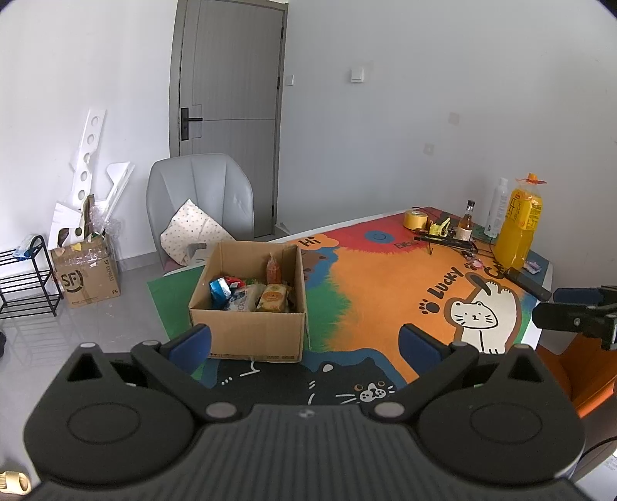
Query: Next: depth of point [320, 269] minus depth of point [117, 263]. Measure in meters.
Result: -1.126
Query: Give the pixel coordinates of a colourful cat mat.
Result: [386, 293]
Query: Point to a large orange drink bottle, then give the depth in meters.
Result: [519, 227], 0.662 meters
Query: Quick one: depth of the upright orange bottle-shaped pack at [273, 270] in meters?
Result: 0.518
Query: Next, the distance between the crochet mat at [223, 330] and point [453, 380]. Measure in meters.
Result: Not in this picture.
